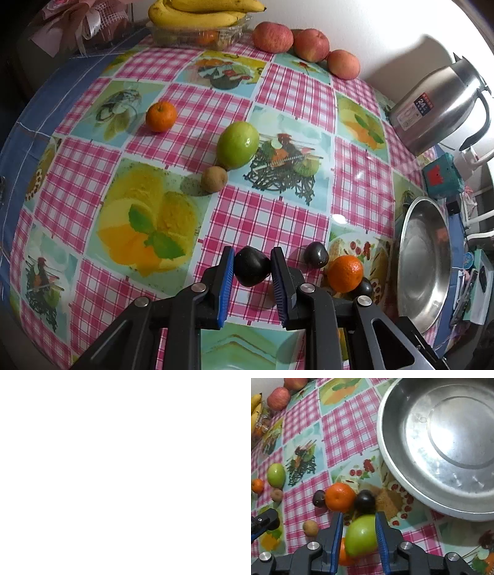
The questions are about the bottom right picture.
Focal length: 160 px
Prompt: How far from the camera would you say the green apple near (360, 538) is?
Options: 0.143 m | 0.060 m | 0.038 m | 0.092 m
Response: 0.143 m

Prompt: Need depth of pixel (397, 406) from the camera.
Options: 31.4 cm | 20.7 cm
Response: 20.7 cm

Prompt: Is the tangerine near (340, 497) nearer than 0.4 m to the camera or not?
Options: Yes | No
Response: Yes

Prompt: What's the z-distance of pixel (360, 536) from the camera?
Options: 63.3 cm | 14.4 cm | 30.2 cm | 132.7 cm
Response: 14.4 cm

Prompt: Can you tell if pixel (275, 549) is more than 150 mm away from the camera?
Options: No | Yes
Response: Yes

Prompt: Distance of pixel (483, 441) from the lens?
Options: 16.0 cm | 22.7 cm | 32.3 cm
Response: 16.0 cm

